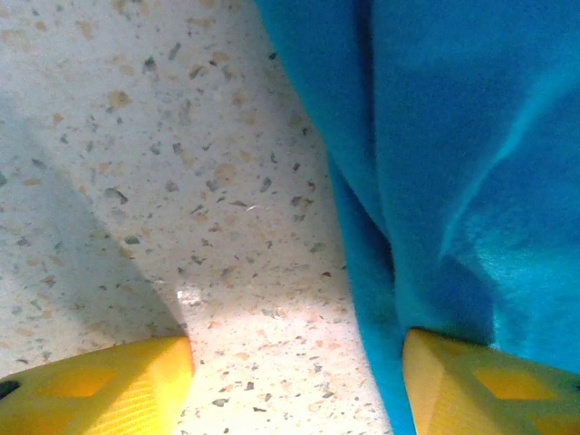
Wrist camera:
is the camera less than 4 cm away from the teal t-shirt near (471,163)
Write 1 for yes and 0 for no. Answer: 0
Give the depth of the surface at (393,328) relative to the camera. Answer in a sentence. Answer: The surface at (393,328) lies at roughly 9.1 cm from the camera.
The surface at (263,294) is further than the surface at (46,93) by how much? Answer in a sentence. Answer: The front-to-back separation from the surface at (46,93) back to the surface at (263,294) is 2.4 cm.
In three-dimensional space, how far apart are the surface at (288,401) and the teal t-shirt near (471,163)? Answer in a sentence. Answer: From the surface at (288,401) to the teal t-shirt near (471,163) it is 8.1 cm.
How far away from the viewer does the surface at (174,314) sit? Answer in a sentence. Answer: Along the camera's viewing axis, the surface at (174,314) is 8.5 cm out.
